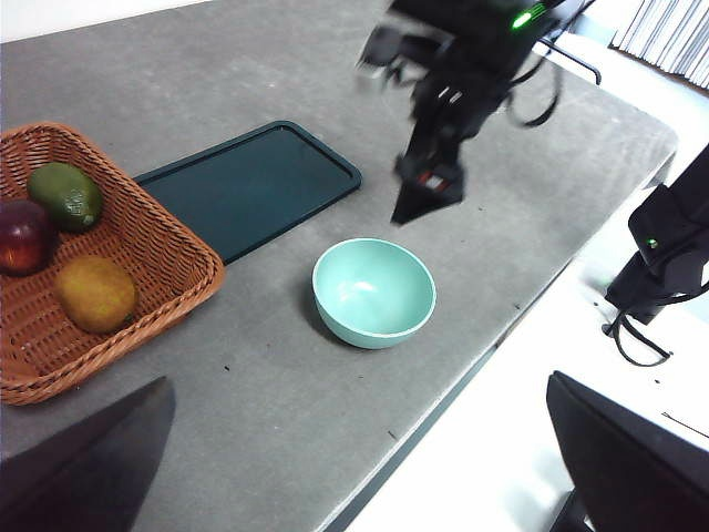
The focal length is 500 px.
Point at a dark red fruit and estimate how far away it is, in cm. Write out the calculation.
Position in the image: (21, 236)
Edge pixels: (28, 200), (28, 274)
Span in pixels = 274 - 200 = 74 px
Physical span ≈ 6.7 cm
Distance = focal length * physical span / span in pixels = 500 * 6.7 / 74 = 45.3 cm
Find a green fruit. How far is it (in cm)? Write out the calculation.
Position in the image: (68, 195)
Edge pixels: (41, 167), (94, 224)
Span in pixels = sqrt((94 - 41)^2 + (224 - 167)^2) = 78 px
Physical span ≈ 7.4 cm
Distance = focal length * physical span / span in pixels = 500 * 7.4 / 78 = 47.4 cm
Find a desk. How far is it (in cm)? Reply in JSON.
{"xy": [278, 421], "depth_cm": 43.1}
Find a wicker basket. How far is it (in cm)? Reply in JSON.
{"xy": [167, 238], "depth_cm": 47.3}
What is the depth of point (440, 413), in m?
0.467
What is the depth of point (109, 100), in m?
0.681
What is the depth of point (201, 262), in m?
0.456
